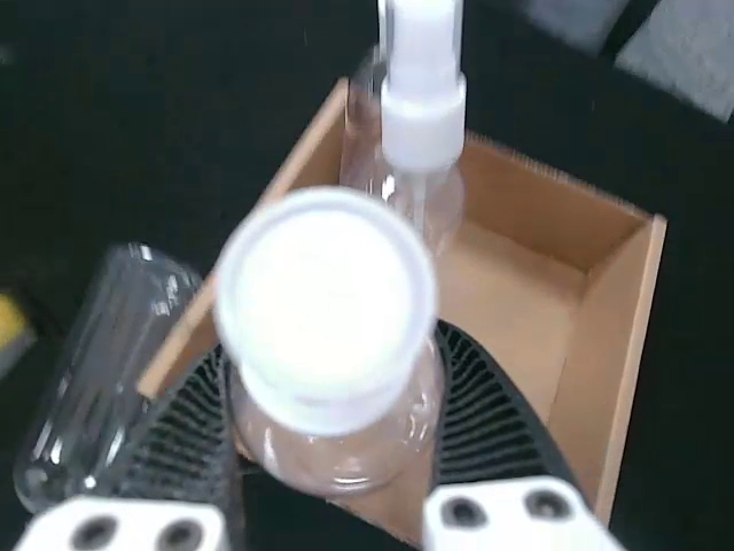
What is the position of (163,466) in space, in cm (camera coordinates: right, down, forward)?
(-3.1, 3.1, 8.2)

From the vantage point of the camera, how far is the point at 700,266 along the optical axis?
26.9 cm

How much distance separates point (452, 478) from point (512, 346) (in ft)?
0.542

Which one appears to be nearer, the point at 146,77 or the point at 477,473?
the point at 477,473

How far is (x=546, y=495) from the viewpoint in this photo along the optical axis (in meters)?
0.077

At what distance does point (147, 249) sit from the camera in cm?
24.5

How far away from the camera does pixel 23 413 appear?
21.1cm

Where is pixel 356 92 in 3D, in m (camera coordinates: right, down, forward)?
(-0.001, -0.067, 0.198)

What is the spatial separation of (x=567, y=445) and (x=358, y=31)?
0.840 ft

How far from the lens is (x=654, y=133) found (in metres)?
0.304

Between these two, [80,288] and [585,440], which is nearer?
[585,440]

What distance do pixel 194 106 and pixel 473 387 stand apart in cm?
24.0

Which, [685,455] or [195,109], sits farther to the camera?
[195,109]

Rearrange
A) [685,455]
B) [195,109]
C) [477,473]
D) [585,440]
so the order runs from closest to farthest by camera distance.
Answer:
[477,473]
[585,440]
[685,455]
[195,109]

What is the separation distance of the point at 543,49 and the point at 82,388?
1.033 ft

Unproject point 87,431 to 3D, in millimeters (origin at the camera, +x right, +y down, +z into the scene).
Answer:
(-108, 64, 207)

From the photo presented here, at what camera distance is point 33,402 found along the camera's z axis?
0.698 ft

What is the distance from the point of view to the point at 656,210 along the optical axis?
281mm

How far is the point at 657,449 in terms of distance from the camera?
0.745 ft

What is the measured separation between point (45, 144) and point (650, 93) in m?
0.344

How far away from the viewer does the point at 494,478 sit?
8.3 cm

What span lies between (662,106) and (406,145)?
0.813 feet

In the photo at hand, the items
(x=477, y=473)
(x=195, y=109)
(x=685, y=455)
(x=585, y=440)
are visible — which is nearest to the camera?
(x=477, y=473)
